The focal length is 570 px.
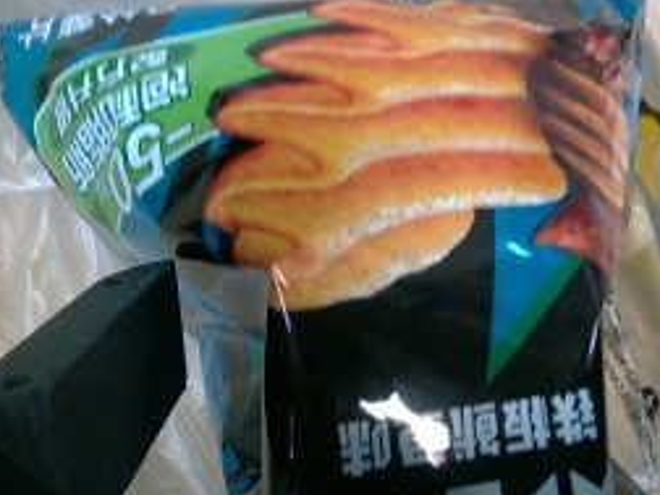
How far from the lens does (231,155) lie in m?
0.09

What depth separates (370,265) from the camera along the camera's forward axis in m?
0.08

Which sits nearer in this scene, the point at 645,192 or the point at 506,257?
the point at 506,257

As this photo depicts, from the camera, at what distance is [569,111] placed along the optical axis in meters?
0.09

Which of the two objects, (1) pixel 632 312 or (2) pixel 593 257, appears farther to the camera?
(1) pixel 632 312

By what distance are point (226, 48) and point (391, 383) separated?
2.55 inches

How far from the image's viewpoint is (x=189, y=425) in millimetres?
167

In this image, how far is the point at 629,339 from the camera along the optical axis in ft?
0.55

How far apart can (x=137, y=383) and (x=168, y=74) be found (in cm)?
5.2

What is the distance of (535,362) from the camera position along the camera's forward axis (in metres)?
0.07

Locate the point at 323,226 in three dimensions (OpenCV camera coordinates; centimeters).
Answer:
(-0.1, -0.3, 7.8)

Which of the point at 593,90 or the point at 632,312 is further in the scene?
the point at 632,312

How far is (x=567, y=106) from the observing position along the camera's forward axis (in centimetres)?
9.4

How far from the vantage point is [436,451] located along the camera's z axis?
0.07 meters

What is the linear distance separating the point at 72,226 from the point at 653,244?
167mm

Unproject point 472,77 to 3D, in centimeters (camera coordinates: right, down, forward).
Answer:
(2.4, -2.8, 9.3)

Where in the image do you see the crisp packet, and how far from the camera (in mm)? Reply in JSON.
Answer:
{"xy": [402, 237], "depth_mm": 78}

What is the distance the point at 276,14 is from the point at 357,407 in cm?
7.4
